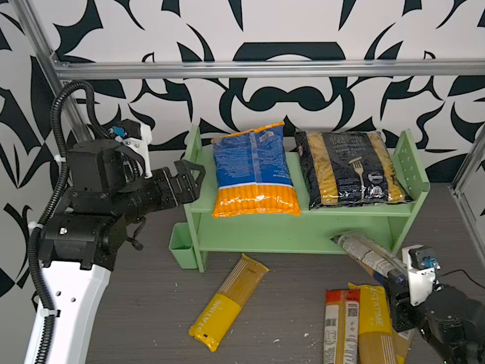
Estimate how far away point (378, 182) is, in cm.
78.1
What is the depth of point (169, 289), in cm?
98.2
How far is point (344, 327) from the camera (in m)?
0.883
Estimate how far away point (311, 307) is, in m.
0.949
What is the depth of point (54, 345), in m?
0.397
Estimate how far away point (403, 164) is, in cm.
89.4
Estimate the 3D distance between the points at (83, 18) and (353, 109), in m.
0.721
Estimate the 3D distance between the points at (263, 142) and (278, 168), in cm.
10.8
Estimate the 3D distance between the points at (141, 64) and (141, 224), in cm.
56.7
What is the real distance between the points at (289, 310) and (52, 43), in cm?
88.9
